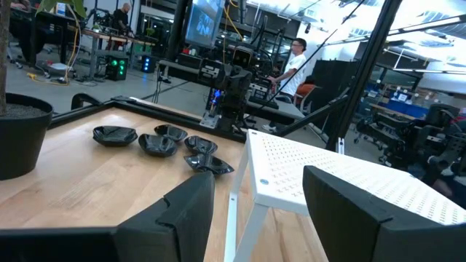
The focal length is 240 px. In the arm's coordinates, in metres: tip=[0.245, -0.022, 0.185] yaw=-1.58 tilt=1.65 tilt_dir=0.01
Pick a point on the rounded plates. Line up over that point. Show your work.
Rounded plates: pixel (160, 144)
Where the gripper would land: below the picture
Error right in the picture ≈ -0.137 m
Error up in the picture ≈ 0.397 m
Picture right, in the arm's axes = (cos(yaw), sin(yaw)) = (cos(-1.58), sin(-1.58)) = (-0.009, -1.000)
Picture up, in the arm's axes = (-sin(yaw), cos(yaw)) = (1.000, -0.009)
Move = error right × picture right + error up × picture up = -0.137 × (-0.009, -1.000) + 0.397 × (1.000, -0.009) = (0.398, 0.133) m
Target = tip + move = (0.245, -0.022) + (0.398, 0.133) = (0.643, 0.111) m
Distance to move = √(0.398² + 0.133²) = 0.420 m
Lined up before moving (within 0.02 m)? 0.420 ≥ 0.02, so no
